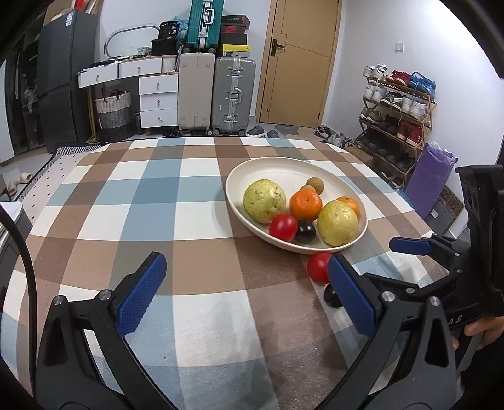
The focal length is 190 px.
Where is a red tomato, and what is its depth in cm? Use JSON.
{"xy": [282, 228], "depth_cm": 18.5}
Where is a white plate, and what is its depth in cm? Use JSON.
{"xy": [291, 174], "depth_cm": 32.4}
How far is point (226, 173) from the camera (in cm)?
31.6
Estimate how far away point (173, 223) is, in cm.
21.3
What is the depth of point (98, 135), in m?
1.459
